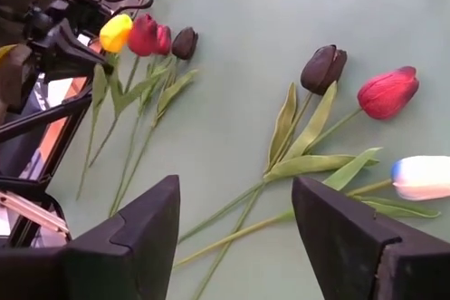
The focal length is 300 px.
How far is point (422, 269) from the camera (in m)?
0.050
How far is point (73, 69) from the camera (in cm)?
35.0
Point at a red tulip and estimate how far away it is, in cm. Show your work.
Position in the image: (387, 91)
Edges: (383, 73), (396, 114)
Span in the image = √((396 - 383)² + (114 - 73)²) = 43 px
Physical span ≈ 3.5 cm
Depth = focal length · physical span / span in the image = 300 · 3.5 / 43 = 24.4 cm
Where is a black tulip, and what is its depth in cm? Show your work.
Position in the image: (323, 67)
Edges: (310, 92), (336, 47)
Span in the image = √((336 - 310)² + (92 - 47)²) = 52 px
Physical span ≈ 4.6 cm
Depth = focal length · physical span / span in the image = 300 · 4.6 / 52 = 26.5 cm
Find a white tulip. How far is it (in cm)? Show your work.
Position in the image: (431, 177)
Edges: (432, 156), (432, 198)
Span in the image = 198 - 156 = 42 px
Physical span ≈ 3.0 cm
Depth = focal length · physical span / span in the image = 300 · 3.0 / 42 = 21.4 cm
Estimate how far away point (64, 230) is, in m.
0.556
